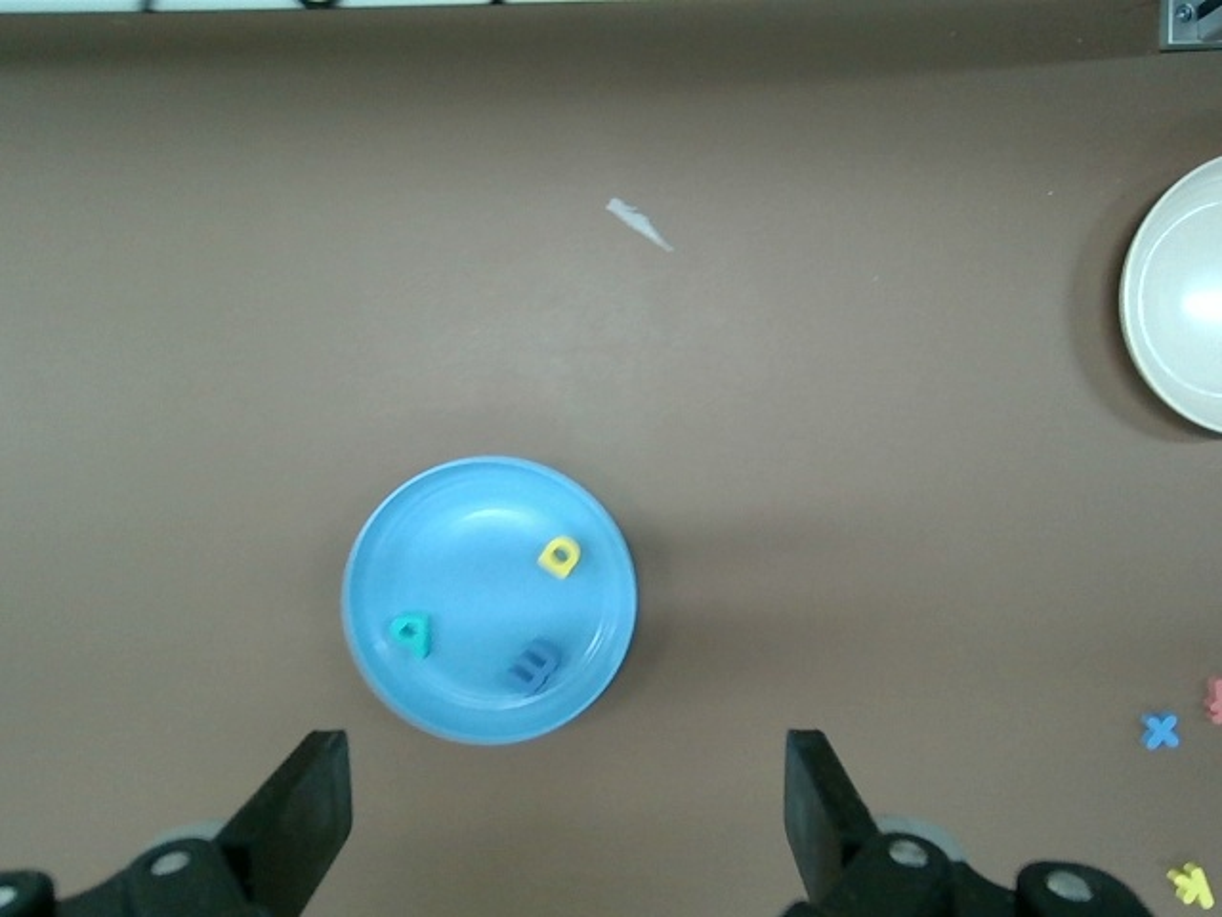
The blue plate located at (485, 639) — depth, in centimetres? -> 52.4
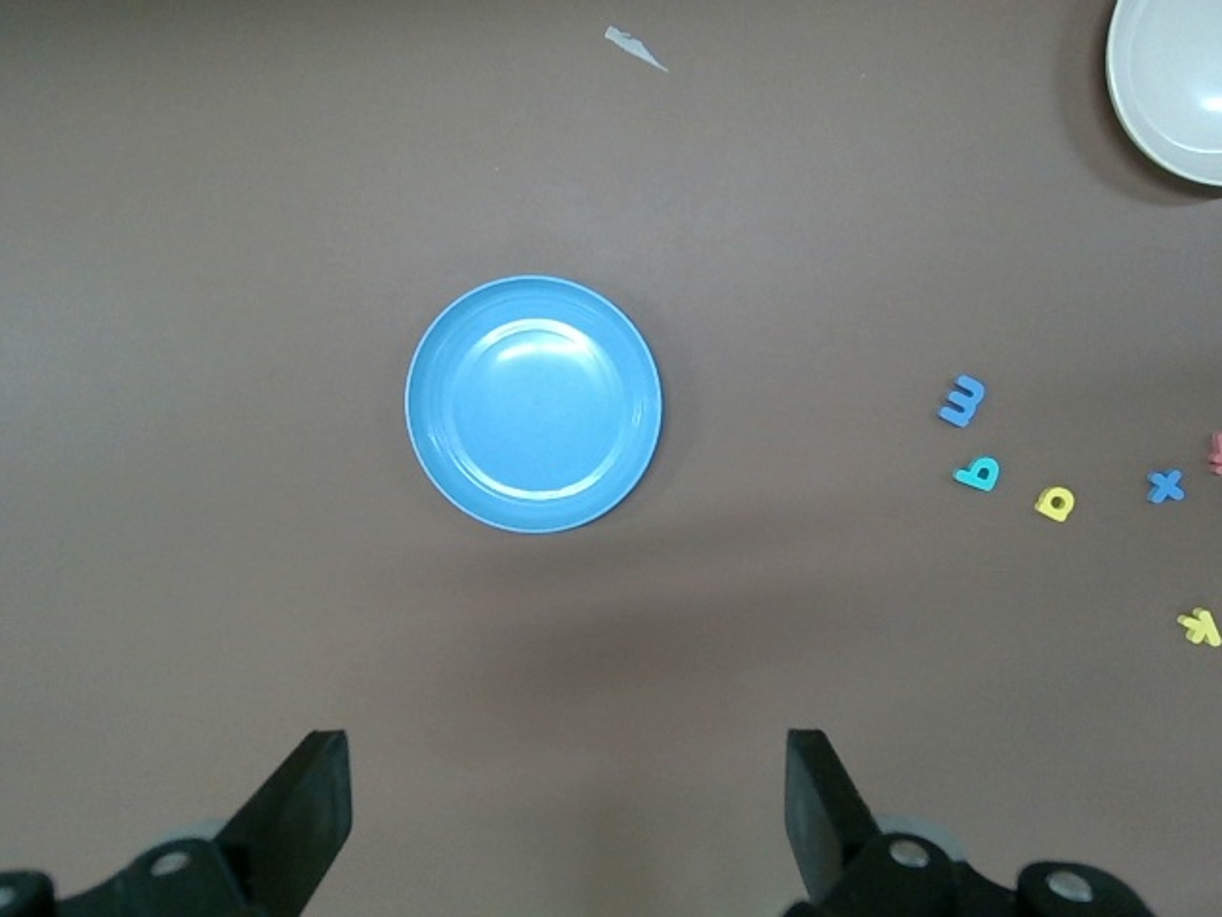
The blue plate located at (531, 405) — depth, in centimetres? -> 58.7
